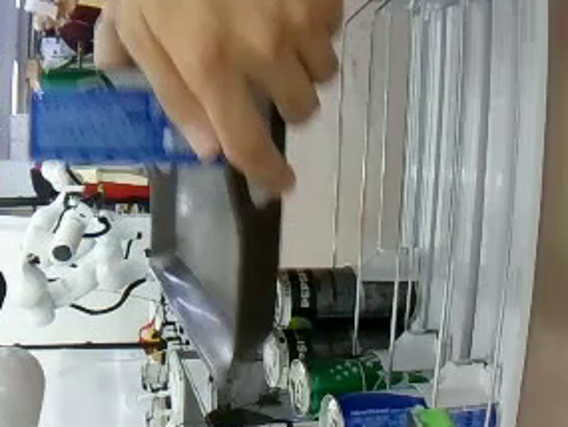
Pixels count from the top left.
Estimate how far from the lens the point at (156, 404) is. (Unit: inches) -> 114.5 inches
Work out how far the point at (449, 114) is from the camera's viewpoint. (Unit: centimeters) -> 62.8 centimeters
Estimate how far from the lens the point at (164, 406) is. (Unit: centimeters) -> 288.9 centimeters
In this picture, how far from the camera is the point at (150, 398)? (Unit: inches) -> 116.5 inches
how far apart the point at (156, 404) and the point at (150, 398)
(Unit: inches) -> 2.4 inches
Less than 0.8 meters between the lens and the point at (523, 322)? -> yes
